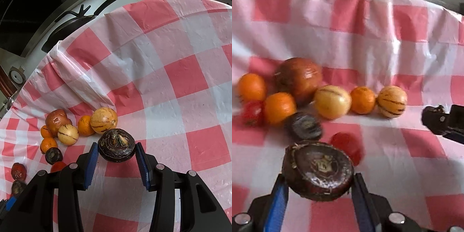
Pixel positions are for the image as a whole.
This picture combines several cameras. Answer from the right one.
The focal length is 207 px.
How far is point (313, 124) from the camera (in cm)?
22.9
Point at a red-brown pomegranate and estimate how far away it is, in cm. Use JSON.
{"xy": [300, 78], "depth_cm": 25.4}
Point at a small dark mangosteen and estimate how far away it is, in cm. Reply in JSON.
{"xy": [305, 125], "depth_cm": 22.2}
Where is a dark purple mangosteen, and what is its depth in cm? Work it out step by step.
Position in the image: (318, 173)
Edge pixels: (282, 163), (353, 180)
Apparent span = √((353 − 282)² + (180 − 163)²) = 73 px
Actual span ≈ 4.1 cm
Depth = focal length × actual span / apparent span = 207 × 4.1 / 73 = 11.6 cm
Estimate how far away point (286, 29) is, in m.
0.262
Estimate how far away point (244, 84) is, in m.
0.259
